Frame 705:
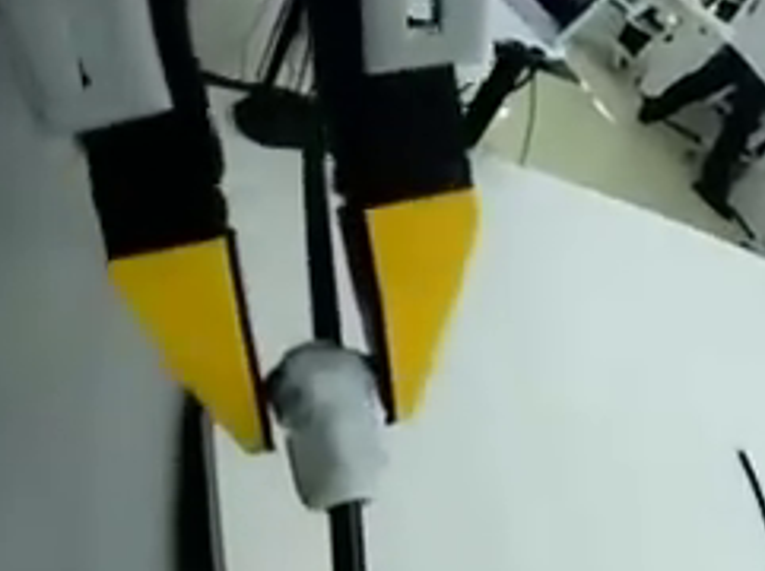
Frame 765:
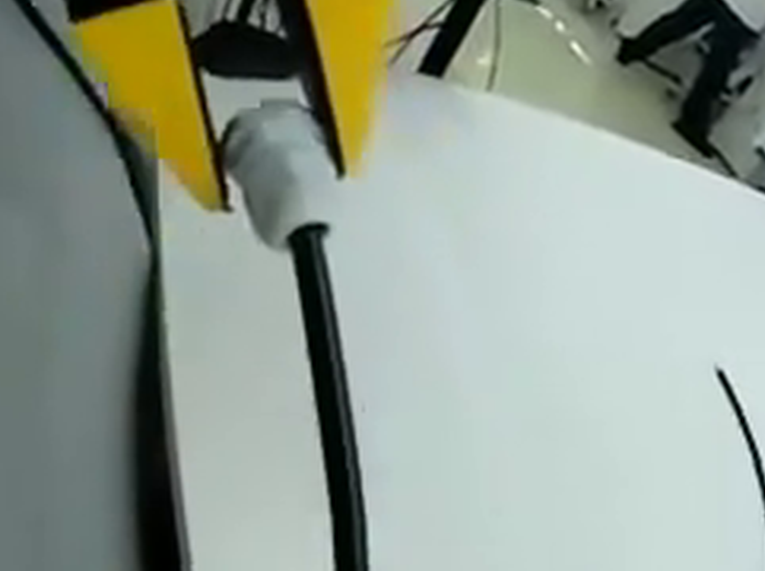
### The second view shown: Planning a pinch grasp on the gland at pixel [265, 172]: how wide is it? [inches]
0.7 inches

